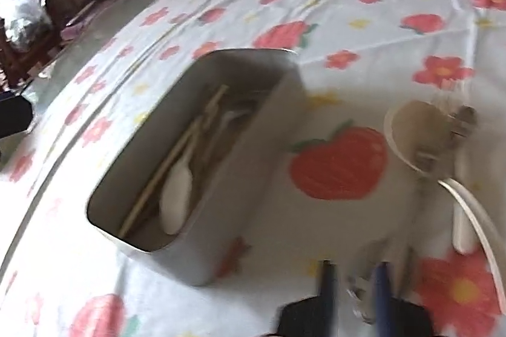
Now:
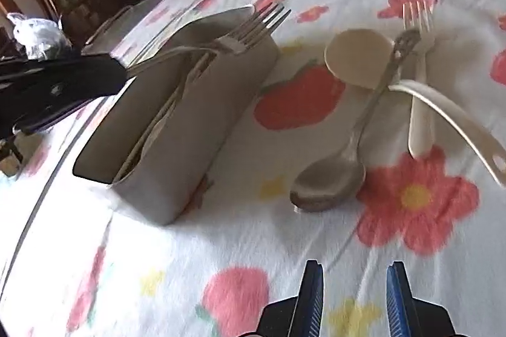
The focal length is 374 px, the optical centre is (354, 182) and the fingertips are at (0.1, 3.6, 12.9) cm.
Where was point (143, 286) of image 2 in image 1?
out of view
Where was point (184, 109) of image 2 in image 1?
[231, 180]
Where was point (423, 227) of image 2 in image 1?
[471, 320]
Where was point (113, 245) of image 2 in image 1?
[133, 296]
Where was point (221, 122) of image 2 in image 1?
[257, 183]
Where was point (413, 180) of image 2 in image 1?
[460, 274]
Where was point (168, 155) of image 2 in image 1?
[208, 225]
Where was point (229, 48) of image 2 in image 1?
[271, 100]
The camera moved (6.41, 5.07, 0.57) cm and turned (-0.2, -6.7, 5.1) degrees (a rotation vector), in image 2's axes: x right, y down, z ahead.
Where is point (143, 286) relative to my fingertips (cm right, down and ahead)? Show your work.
Same point in image 1: out of view, so can't triangulate
Estimated depth ~ 22.4 cm
Right of the camera ~ -14.8 cm
Down from the camera ~ 7.3 cm
Offset = (right, down, depth) - fingertips = (-14.8, 7.3, 22.4) - (0.1, 3.6, 12.9) = (-14.9, 3.7, 9.5) cm
Between the fingers? no
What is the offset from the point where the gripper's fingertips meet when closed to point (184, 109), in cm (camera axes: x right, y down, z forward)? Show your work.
Same point in image 1: (231, 180)
Lens distortion: too large to triangulate
Estimated depth ~ 24.1 cm
Right of the camera ~ -12.0 cm
Down from the camera ~ -5.2 cm
Offset = (right, down, depth) - fingertips = (-12.0, -5.2, 24.1) - (0.1, 3.6, 12.9) = (-12.1, -8.8, 11.2) cm
Between the fingers? no
